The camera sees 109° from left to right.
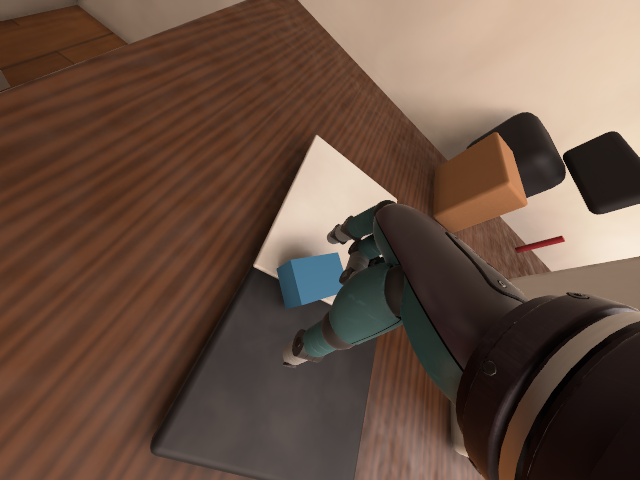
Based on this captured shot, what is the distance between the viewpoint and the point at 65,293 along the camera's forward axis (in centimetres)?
19.9

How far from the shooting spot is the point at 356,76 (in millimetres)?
664

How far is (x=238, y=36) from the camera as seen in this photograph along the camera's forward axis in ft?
1.445

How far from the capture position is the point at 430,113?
3.191 ft

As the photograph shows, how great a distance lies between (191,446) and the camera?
19.2 centimetres

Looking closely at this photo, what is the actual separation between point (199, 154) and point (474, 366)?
360 mm

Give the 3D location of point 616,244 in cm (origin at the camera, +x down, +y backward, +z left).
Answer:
(2.3, -117.4, -153.6)

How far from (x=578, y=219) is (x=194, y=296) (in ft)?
5.545

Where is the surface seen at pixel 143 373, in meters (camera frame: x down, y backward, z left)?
(0.123, -0.209, 0.163)

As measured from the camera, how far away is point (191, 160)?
30.3cm

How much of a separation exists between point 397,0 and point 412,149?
0.513m

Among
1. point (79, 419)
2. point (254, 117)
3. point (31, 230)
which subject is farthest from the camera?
point (254, 117)

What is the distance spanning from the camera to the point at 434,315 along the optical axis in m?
0.073

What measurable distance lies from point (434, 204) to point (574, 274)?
0.325m

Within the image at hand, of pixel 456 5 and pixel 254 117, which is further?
pixel 456 5

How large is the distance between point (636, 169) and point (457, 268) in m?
0.902

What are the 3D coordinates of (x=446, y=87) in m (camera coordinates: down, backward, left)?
(-0.597, -0.887, -0.495)

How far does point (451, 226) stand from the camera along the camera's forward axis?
623 millimetres

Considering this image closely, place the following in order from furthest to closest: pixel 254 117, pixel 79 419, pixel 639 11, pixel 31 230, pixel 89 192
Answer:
1. pixel 639 11
2. pixel 254 117
3. pixel 89 192
4. pixel 31 230
5. pixel 79 419

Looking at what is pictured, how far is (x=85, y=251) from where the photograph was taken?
21.6 centimetres

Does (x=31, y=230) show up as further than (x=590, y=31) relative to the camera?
No

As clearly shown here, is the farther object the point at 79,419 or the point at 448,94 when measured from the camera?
the point at 448,94

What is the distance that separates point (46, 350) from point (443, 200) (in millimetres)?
732
